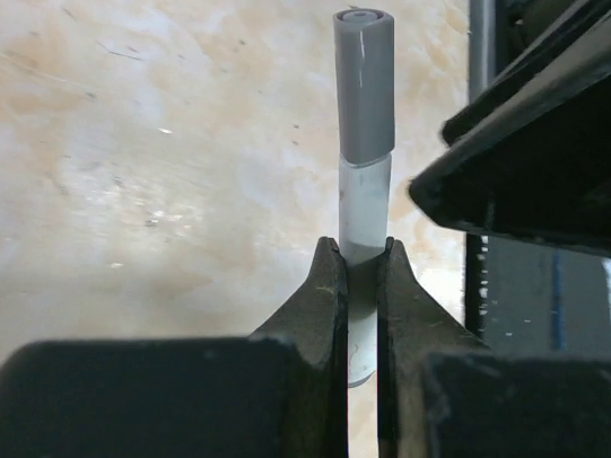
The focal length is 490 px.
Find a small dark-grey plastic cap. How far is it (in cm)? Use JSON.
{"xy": [363, 25], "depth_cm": 8.9}
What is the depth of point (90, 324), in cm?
15.6
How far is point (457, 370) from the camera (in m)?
0.032
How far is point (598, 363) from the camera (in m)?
0.033
